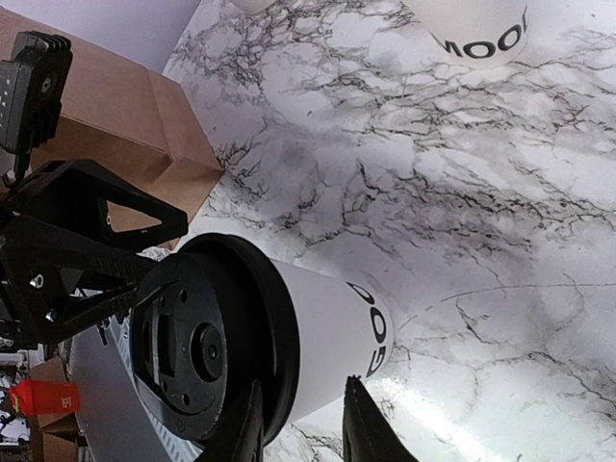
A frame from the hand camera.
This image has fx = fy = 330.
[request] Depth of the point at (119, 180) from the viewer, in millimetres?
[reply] 174 mm.
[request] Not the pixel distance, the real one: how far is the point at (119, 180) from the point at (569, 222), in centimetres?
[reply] 24.6 cm.
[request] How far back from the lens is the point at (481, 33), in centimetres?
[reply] 13.7 cm.
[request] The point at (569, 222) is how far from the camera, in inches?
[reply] 5.1 in.
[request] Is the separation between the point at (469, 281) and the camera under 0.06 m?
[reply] No.
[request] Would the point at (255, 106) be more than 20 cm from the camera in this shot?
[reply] Yes.
